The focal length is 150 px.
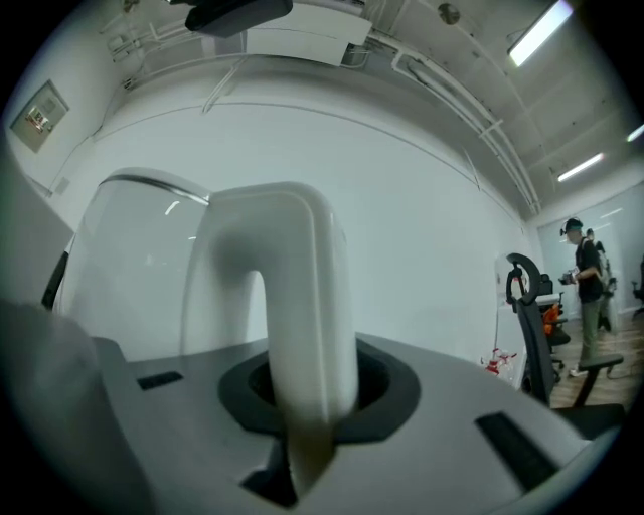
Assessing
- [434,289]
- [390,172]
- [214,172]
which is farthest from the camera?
[390,172]

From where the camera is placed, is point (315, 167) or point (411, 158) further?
point (411, 158)

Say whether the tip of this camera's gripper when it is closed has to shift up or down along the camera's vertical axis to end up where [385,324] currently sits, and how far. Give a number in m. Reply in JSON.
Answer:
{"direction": "down", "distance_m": 0.236}

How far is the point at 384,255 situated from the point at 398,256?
0.083 m

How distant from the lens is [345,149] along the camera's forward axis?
0.758 m

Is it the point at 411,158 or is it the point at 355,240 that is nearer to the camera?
the point at 355,240

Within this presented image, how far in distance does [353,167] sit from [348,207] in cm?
26.8

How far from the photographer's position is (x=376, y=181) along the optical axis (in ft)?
2.454

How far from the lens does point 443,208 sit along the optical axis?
83.9 centimetres

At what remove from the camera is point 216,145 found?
609 mm

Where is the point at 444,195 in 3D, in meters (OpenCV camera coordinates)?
(0.897, -0.440, 0.878)

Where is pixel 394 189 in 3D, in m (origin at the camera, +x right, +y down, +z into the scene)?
(0.420, -0.376, 0.765)

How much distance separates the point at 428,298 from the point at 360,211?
549mm

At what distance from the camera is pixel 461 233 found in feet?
2.749

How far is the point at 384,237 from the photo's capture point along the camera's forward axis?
675 mm

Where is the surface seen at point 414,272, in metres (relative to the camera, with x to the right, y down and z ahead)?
(0.458, 0.077, 0.672)

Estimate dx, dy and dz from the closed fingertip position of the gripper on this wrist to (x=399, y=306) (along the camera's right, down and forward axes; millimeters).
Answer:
(363, 170, 510)

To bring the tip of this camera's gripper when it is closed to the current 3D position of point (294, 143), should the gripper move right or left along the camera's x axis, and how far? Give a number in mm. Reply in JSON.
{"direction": "left", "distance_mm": 130}

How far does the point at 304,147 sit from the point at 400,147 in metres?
0.722

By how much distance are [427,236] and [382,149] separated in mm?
622

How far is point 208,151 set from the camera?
1.943 ft

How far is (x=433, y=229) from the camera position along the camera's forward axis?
30.22 inches

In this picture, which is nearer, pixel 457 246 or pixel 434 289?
pixel 434 289

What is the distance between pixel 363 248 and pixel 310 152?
56.8 cm

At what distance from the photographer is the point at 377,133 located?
864mm

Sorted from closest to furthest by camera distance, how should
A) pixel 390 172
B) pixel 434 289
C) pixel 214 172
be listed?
1. pixel 214 172
2. pixel 434 289
3. pixel 390 172

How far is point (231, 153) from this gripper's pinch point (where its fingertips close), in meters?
0.881
